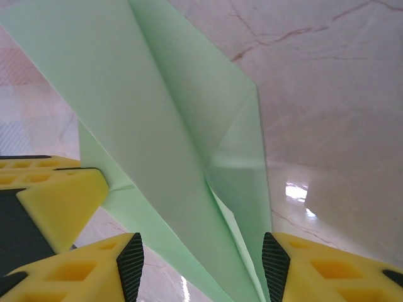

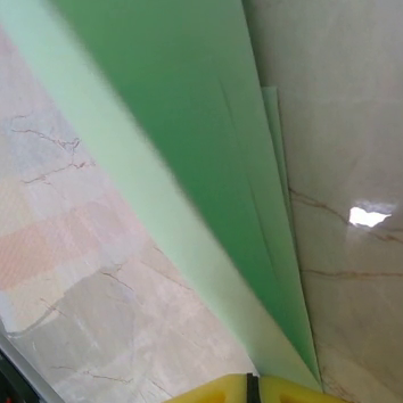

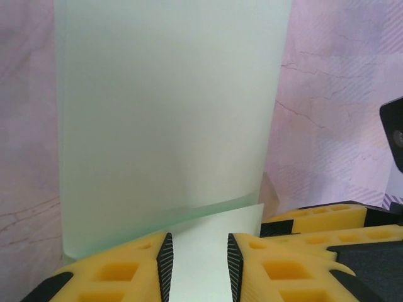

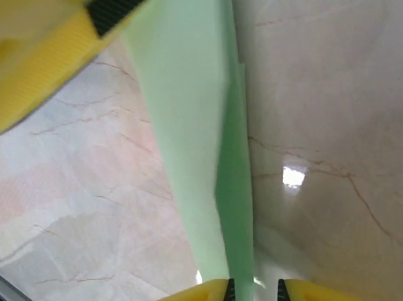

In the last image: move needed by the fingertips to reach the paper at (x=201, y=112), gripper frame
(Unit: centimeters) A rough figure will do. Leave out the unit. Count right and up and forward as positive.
(-1, 4, 2)
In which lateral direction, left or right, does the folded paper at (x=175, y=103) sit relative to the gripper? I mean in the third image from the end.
left
